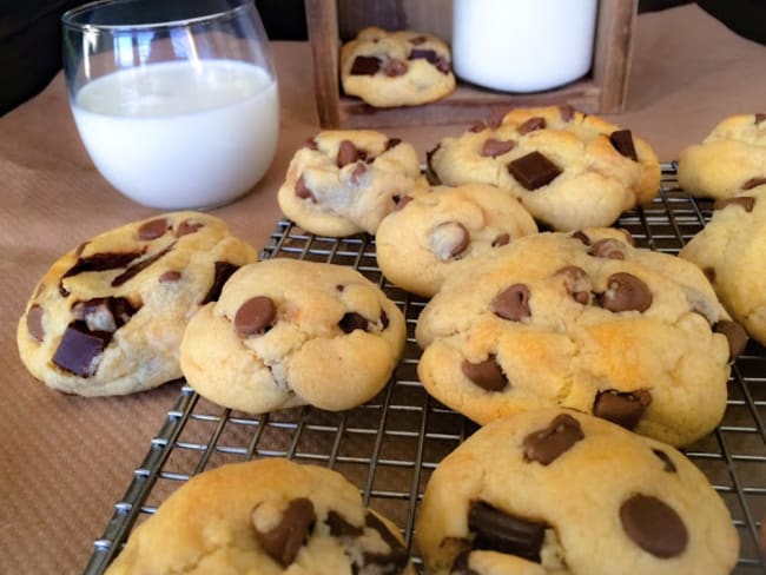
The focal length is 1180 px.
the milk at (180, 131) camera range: 515 mm
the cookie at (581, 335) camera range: 353 mm
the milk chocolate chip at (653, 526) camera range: 289 mm
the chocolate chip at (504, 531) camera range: 294 mm
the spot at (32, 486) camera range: 373 mm
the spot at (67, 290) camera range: 412 mm
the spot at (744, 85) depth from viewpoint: 664 mm
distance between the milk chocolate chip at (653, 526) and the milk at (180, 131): 301 mm
